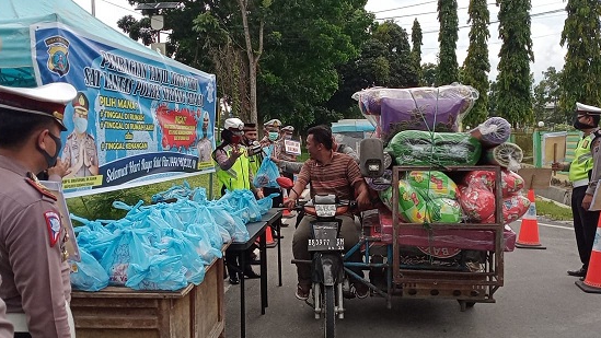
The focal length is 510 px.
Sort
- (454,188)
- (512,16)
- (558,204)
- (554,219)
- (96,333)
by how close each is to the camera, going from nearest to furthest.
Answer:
(96,333)
(454,188)
(554,219)
(558,204)
(512,16)

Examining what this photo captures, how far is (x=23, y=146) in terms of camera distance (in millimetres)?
1836

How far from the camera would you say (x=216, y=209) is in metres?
4.00

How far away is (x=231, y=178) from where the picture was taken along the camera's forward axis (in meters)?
6.73

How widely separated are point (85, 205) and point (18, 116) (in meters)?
6.16

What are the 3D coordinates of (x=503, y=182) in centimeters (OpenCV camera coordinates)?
(186, 12, 469)

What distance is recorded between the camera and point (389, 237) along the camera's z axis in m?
4.51

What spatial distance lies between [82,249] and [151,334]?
2.02ft

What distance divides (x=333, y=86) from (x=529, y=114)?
39.3 ft

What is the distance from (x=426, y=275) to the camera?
449cm

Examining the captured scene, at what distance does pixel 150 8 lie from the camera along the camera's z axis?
13065 millimetres

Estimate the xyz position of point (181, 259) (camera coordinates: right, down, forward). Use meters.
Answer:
(-0.69, 0.53, 2.98)

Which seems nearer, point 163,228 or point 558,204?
point 163,228

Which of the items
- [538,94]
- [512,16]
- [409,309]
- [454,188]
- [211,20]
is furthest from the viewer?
[538,94]

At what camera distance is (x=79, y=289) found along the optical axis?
9.38 feet

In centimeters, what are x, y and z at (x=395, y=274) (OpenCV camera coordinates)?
(83, 92, 447)

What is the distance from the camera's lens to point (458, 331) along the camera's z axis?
15.8 feet

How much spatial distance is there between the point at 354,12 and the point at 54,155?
2423cm

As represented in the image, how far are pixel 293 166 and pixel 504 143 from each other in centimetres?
373

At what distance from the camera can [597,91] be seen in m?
21.9

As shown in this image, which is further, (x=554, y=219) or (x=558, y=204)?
(x=558, y=204)

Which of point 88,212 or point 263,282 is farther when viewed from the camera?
point 88,212

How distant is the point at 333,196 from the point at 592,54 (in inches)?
853
